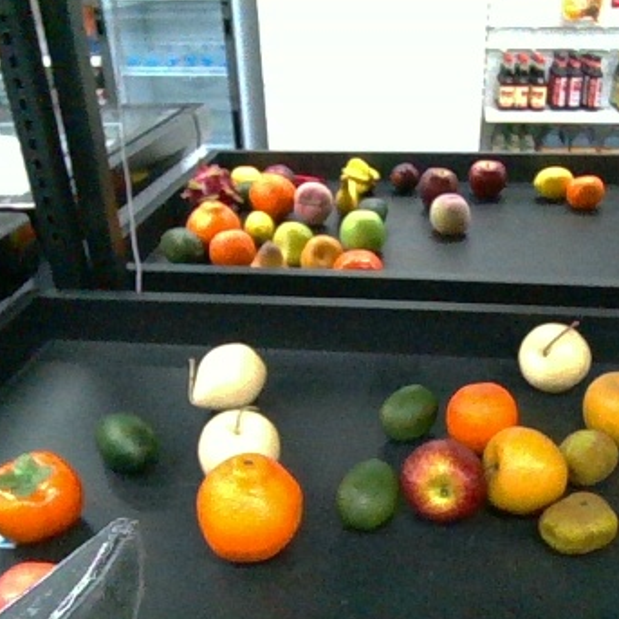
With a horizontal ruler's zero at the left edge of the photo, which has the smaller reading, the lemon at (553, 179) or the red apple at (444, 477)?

The red apple.

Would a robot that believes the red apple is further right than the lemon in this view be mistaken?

Yes.

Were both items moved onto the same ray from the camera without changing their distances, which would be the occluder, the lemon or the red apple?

The red apple.

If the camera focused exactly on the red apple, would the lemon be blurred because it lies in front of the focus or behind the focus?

Behind the focus.

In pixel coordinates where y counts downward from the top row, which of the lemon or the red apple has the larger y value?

The red apple.

